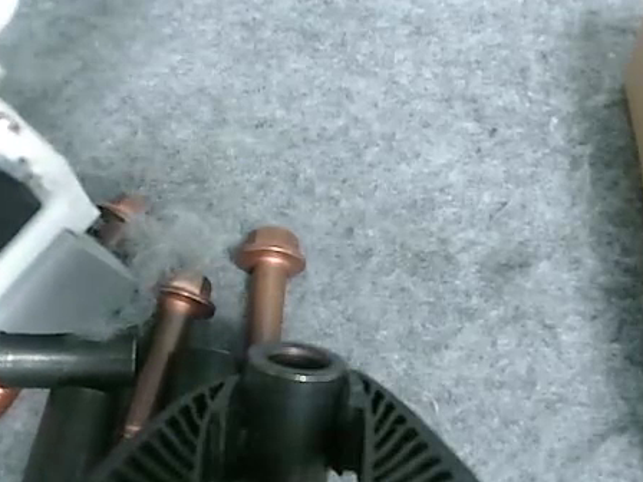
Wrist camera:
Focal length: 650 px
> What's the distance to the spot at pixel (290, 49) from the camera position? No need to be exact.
Approx. 0.24 m.
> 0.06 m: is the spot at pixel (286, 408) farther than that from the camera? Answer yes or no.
Yes.
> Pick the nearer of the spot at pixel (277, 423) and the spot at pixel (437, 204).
The spot at pixel (277, 423).
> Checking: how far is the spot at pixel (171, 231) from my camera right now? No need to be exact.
Approx. 0.20 m.
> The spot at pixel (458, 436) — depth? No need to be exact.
Approx. 0.16 m.
